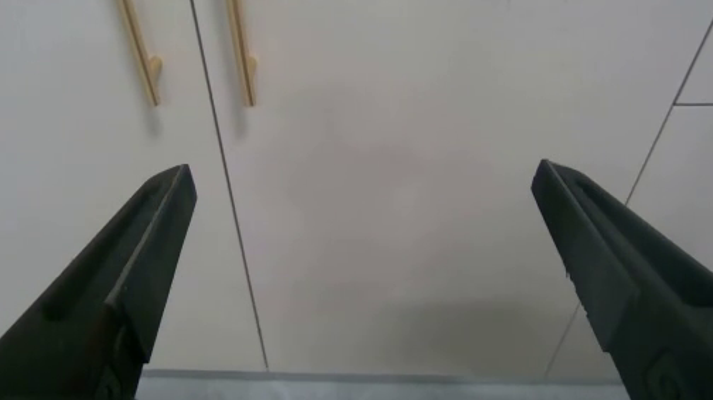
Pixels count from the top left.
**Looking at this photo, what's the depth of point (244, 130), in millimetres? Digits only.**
394

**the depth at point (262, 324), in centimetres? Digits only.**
58.1

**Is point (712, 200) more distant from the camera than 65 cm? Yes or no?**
no

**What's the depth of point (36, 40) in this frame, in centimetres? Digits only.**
33.4

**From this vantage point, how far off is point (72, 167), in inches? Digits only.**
16.3

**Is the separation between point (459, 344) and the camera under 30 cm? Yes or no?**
no

